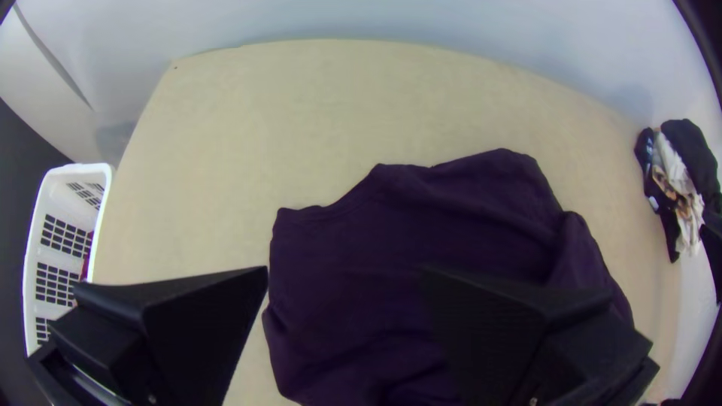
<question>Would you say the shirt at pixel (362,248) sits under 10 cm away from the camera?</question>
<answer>No.</answer>
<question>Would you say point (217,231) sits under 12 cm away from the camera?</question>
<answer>No.</answer>
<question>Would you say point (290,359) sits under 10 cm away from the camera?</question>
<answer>No.</answer>
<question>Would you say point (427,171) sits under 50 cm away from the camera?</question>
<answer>Yes.</answer>
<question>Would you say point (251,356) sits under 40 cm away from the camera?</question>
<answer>Yes.</answer>
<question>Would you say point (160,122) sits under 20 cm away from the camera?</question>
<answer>No.</answer>
